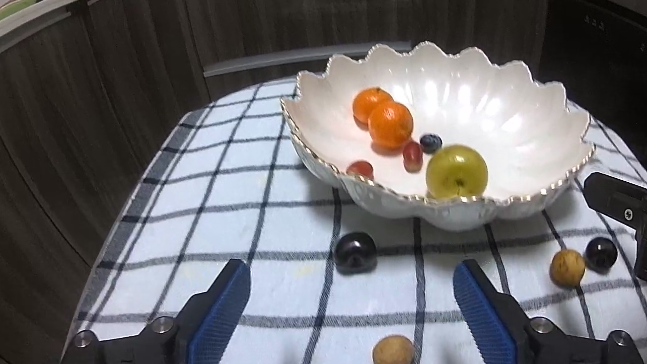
Operator: Moving the white scalloped bowl @ 515,120 horizontally to reach the dark fruit @ 356,250: right or left?
Robot: left
Operator: With the dark fruit @ 356,250 as the destination, does the white scalloped bowl @ 515,120 travel closer to the camera or farther from the camera?
Robot: closer
Operator: if the fingers only open to 5 centimeters, is the dark fruit @ 356,250 narrow enough for them? (yes/no)
Robot: yes
Operator: Judging by the image, which way, down or up, should the white scalloped bowl @ 515,120 go to reach the dark fruit @ 356,250?
Robot: down
